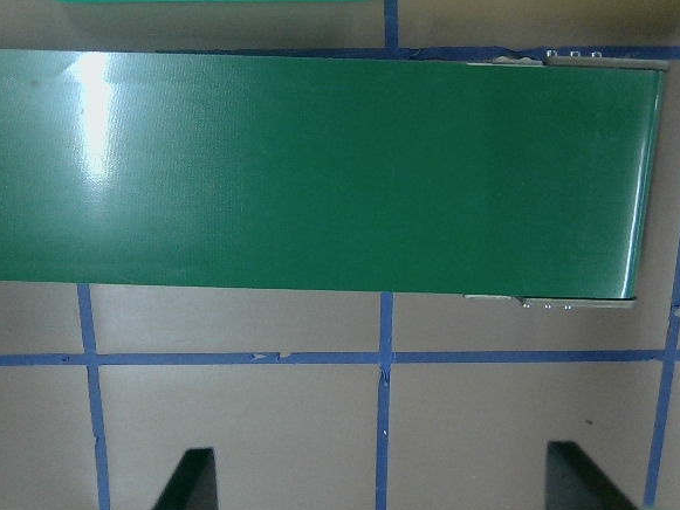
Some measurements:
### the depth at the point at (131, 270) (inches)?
14.4 inches.

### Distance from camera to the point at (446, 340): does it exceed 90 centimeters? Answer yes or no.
No.

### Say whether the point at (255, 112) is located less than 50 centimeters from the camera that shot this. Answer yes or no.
Yes.

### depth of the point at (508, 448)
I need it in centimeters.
47.3 centimeters.

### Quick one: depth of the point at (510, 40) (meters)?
0.402 meters.

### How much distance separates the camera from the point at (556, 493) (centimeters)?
13.8 centimeters.

